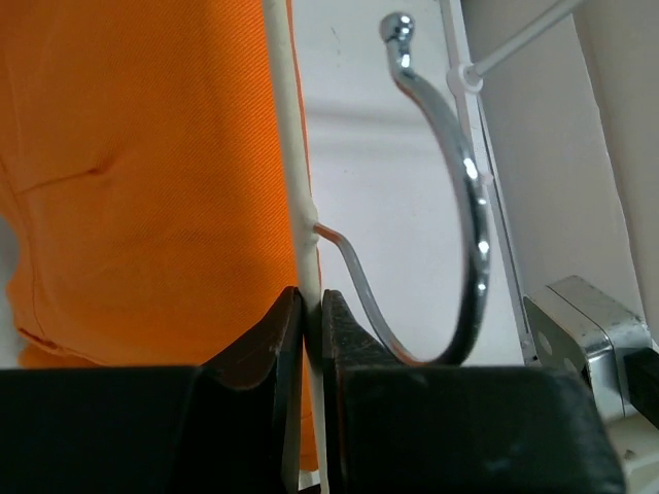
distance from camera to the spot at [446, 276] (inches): 24
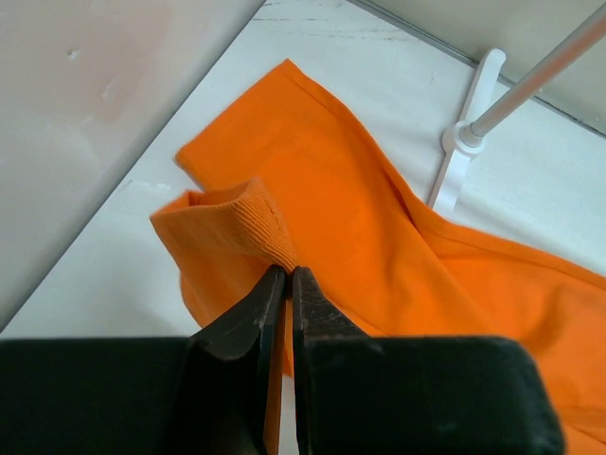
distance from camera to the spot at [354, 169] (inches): 20
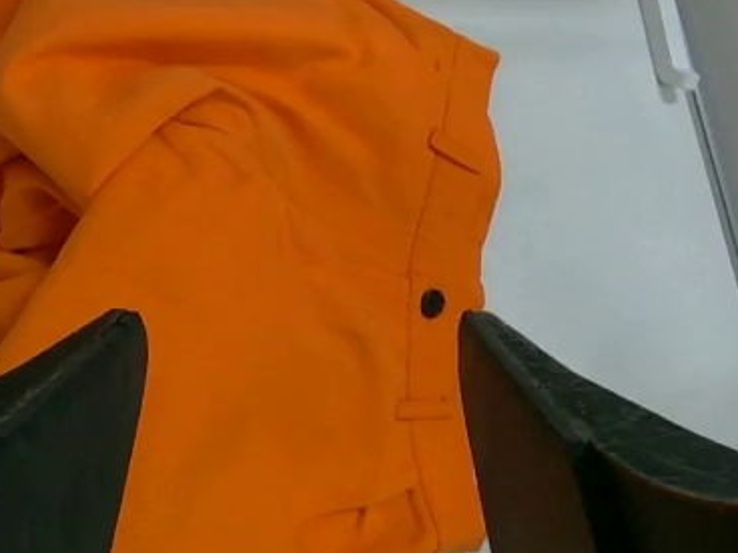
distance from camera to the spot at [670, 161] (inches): 30
